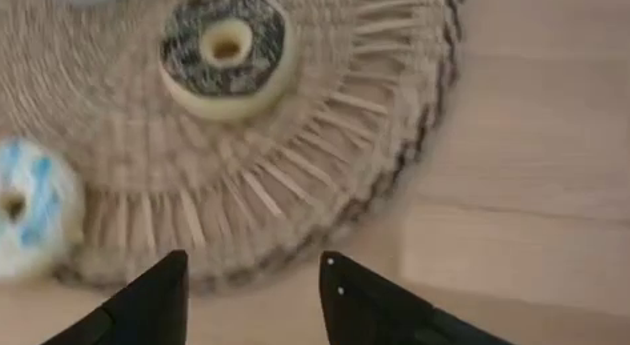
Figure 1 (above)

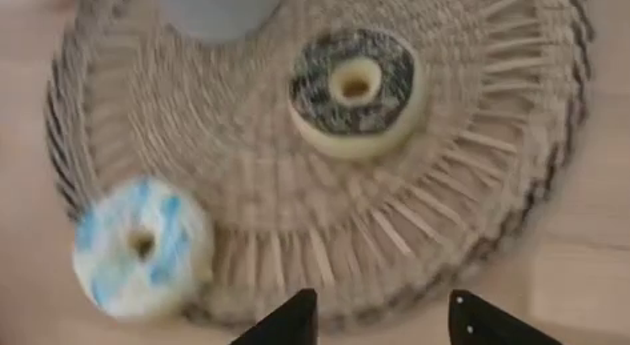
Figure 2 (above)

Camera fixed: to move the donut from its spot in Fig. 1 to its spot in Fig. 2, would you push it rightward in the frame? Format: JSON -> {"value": "yes"}
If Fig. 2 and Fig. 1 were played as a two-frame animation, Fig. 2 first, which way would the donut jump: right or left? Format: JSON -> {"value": "left"}
